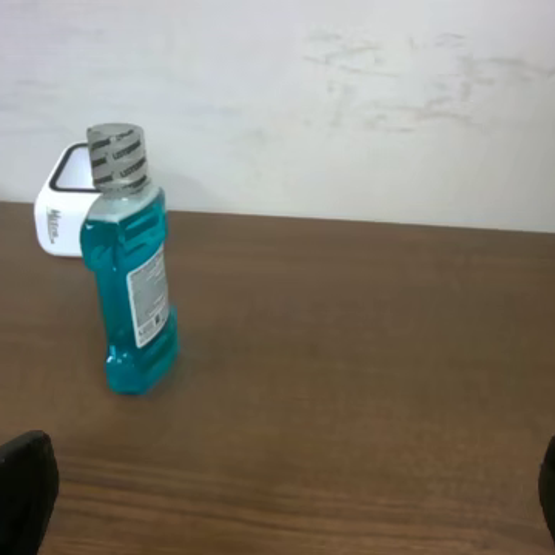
### Give the lateral move that would center the gripper on the bottle.
100 millimeters to the left

### In the approach direction, what's the distance between the fingertips and the bottle?
200 millimeters

